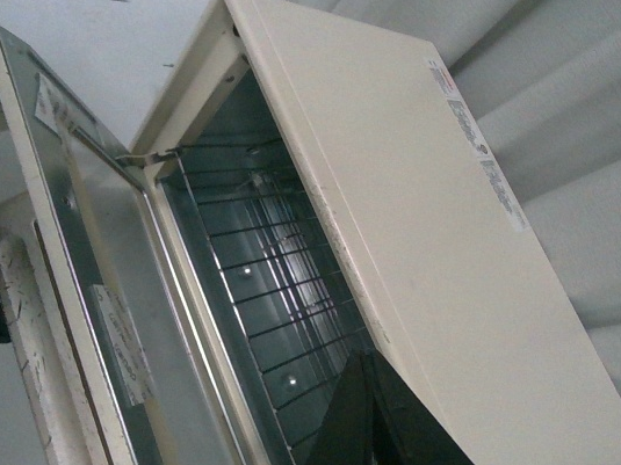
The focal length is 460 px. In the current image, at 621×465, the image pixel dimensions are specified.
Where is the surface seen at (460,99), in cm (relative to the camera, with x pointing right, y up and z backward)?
(11.5, 10.2, -36.0)

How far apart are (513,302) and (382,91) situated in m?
0.15

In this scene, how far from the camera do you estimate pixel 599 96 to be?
29.8 centimetres

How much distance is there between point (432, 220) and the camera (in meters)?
0.26

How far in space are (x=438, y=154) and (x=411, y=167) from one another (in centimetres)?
3.8

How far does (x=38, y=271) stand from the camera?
178 mm

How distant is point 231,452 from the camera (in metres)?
0.31

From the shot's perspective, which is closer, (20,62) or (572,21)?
(20,62)

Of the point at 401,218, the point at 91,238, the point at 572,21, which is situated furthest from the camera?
the point at 572,21

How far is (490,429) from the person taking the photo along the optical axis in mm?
211

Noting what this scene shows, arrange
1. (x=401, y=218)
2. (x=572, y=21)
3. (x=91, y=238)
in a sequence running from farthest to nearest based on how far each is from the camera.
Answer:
(x=572, y=21)
(x=401, y=218)
(x=91, y=238)

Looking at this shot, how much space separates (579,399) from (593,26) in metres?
0.24

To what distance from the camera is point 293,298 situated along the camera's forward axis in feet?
1.28

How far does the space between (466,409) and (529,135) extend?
0.715 ft

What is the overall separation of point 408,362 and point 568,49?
261 mm

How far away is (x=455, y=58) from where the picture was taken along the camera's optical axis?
37.5cm

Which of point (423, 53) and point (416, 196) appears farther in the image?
point (423, 53)

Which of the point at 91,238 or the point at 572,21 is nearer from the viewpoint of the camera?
the point at 91,238

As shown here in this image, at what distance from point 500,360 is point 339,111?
15.7cm

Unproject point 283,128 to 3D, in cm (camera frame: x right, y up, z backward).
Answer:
(-1.3, 4.9, -22.1)

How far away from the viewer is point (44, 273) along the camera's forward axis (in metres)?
0.18

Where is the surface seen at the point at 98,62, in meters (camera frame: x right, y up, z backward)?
(-0.195, 0.156, -0.429)

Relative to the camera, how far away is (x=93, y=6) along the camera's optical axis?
17.88 inches
